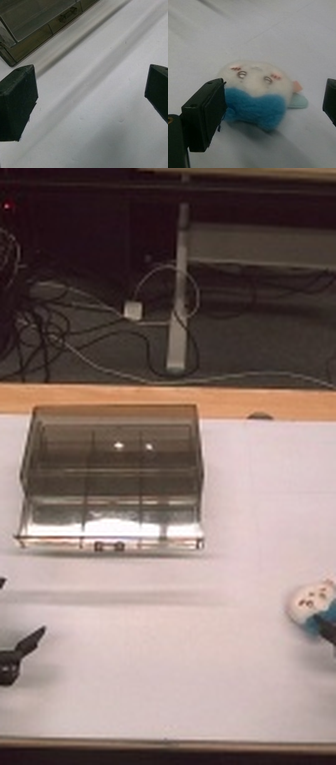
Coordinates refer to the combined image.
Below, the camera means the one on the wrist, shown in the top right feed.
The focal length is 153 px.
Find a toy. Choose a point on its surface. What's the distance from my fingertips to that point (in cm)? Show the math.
Where the fingertips would meet: at (274, 92), depth ~ 11.2 cm
Toy: at (257, 95), depth ~ 11.2 cm
Forward = object depth - fingertip depth = 11.2 - 11.2 = 0.0 cm
Right of the fingertips ~ -1.2 cm
Down from the fingertips ~ 0.2 cm
Total distance = sqrt(forward**2 + right**2 + down**2) = sqrt(0.0**2 + (-1.2)**2 + 0.2**2) = 1.2 cm
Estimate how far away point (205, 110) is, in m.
0.07
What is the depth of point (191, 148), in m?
0.07
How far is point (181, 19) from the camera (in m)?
0.20
